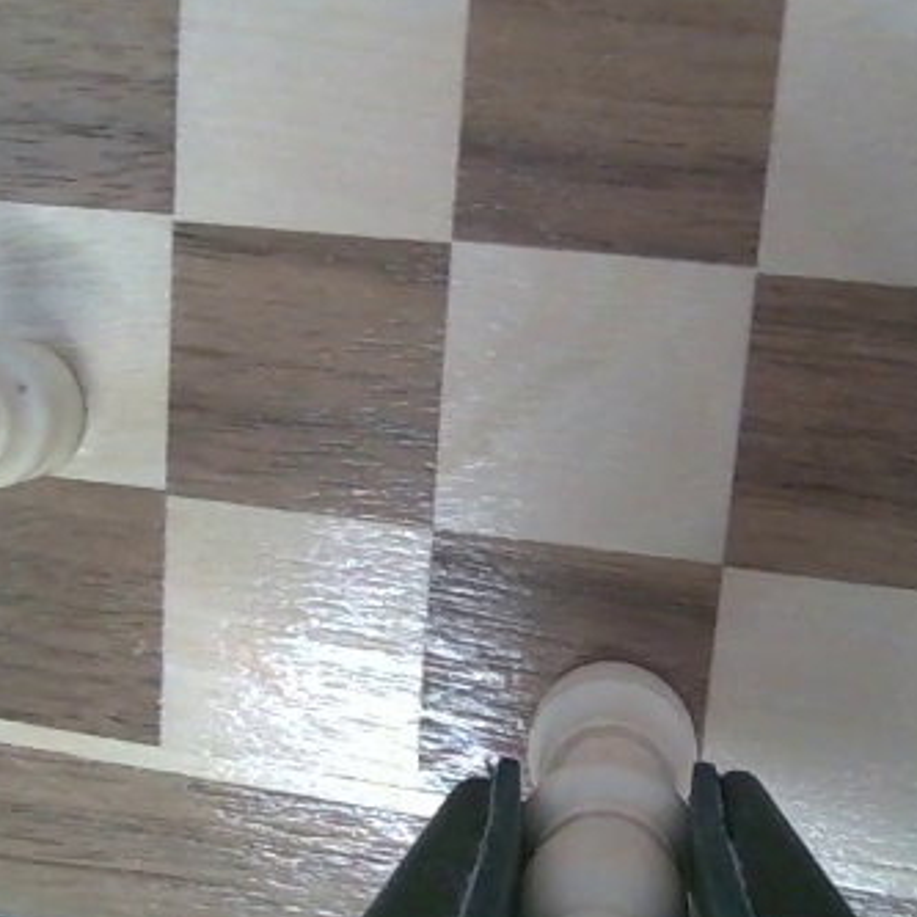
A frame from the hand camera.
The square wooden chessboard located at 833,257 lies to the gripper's right.
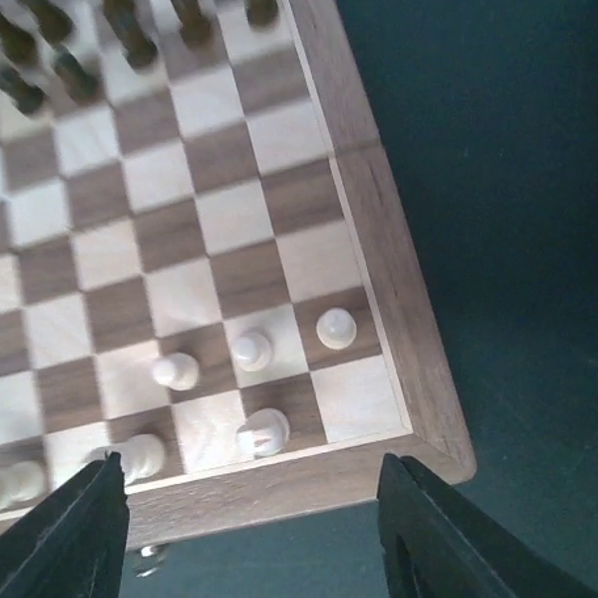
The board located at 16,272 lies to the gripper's left.
